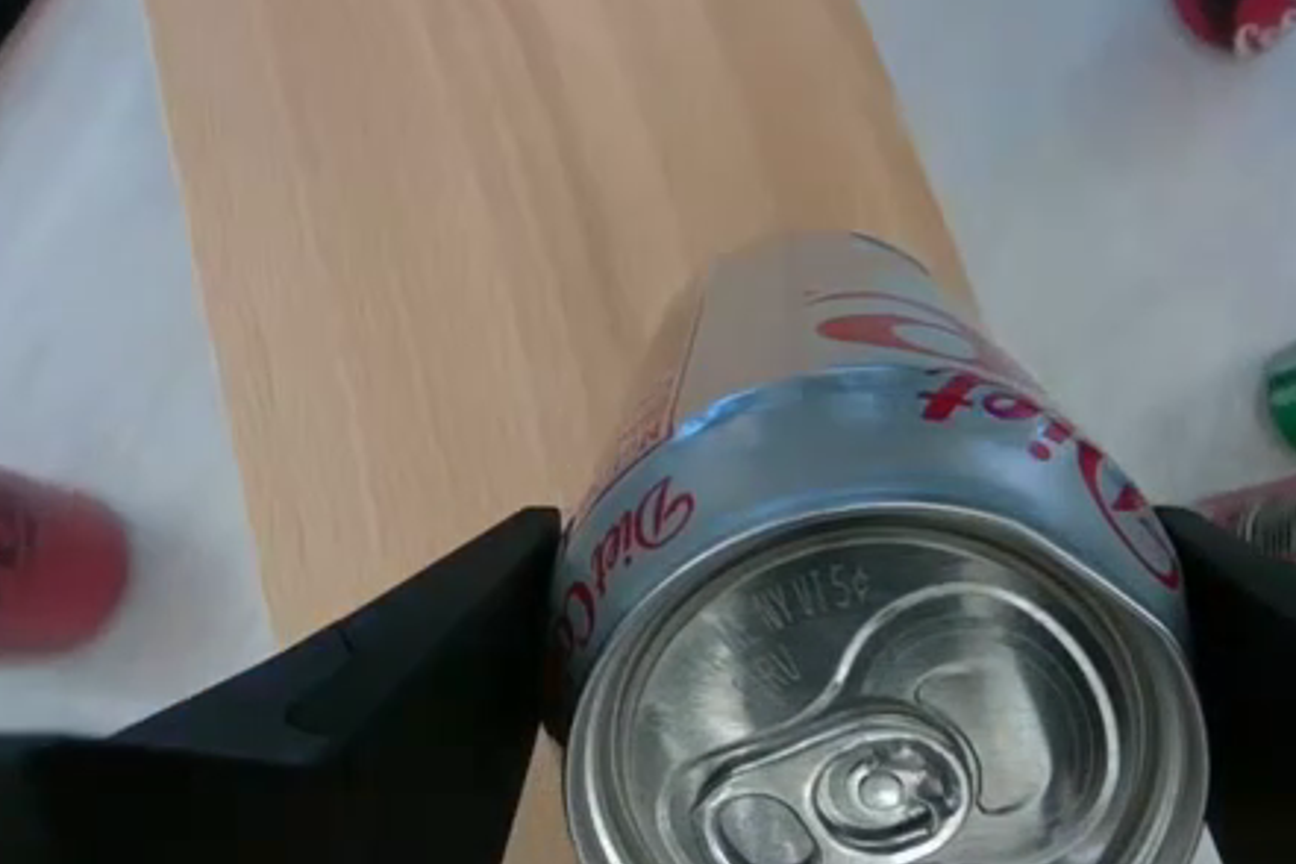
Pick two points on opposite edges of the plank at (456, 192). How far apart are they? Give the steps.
Actual size ≈ 19.2 cm
Opposite edges: (195, 249), (890, 100)
Size in pixels = √((890 - 195)² + (249 - 100)²) = 711 px
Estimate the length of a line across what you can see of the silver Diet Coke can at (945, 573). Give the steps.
Actual size ≈ 5.7 cm
Opposite edges: (556, 573), (1179, 573)
Size in pixels = 1179 - 556 = 623 px
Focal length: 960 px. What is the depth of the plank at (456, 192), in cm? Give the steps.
Distance from the camera = focal length × actual size / size in pixels = 960 × 19.2 / 711 = 25.9 cm
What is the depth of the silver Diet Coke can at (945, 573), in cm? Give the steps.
Distance from the camera = focal length × actual size / size in pixels = 960 × 5.7 / 623 = 8.8 cm
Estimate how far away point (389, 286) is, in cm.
24.2
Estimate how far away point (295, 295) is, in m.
0.238
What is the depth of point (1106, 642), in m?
0.078
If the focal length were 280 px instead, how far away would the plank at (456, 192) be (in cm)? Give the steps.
Distance from the camera = focal length × actual size / size in pixels = 280 × 19.2 / 711 = 7.6 cm
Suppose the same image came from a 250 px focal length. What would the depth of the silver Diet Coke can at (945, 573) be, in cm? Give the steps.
Distance from the camera = focal length × actual size / size in pixels = 250 × 5.7 / 623 = 2.3 cm
